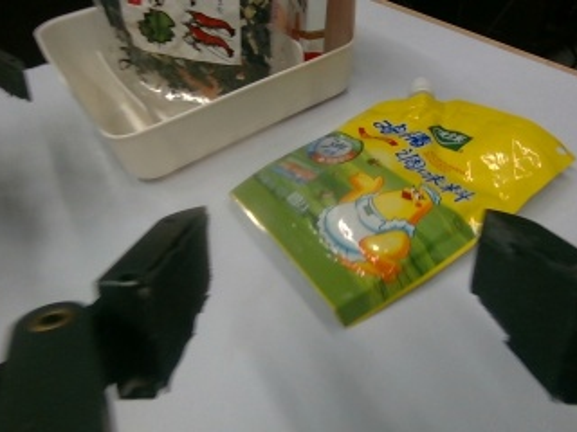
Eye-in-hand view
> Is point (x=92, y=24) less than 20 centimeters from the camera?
no
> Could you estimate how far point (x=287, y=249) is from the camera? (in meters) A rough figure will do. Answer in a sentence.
The camera is separated from point (x=287, y=249) by 0.23 meters.
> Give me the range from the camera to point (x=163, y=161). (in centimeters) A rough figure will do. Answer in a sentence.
From the lens, point (x=163, y=161) is about 30 centimeters away.
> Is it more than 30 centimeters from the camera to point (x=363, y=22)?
yes
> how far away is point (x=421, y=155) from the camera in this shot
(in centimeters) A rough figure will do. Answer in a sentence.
Looking through the camera, point (x=421, y=155) is about 27 centimeters away.
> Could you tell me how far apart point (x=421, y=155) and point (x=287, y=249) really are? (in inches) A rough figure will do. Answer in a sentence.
The distance from point (x=421, y=155) to point (x=287, y=249) is 5 inches.
